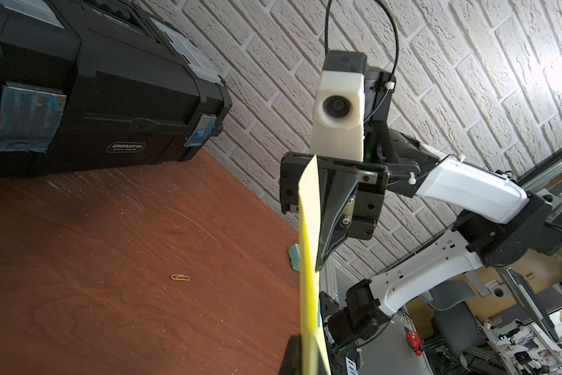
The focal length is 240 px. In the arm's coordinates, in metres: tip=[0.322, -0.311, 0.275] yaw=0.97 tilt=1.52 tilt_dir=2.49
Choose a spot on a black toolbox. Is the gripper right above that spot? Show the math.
Black toolbox: at (88, 90)
Where the gripper would land: below the picture
Gap right in the picture ≈ -0.206 m
Gap up in the picture ≈ 0.225 m
Picture right, in the arm's axes = (cos(yaw), sin(yaw)) = (cos(0.97), sin(0.97)) = (0.565, 0.825)
Picture up, in the arm's axes = (-sin(yaw), cos(yaw)) = (-0.825, 0.565)
Move = gap right × picture right + gap up × picture up = -0.206 × (0.565, 0.825) + 0.225 × (-0.825, 0.565) = (-0.302, -0.043) m
Goal = tip + move = (0.322, -0.311) + (-0.302, -0.043) = (0.020, -0.354) m
Distance to move = √((-0.302)² + (-0.043)²) = 0.305 m
Lined up (within 0.02 m)? 0.305 ≥ 0.02, so no
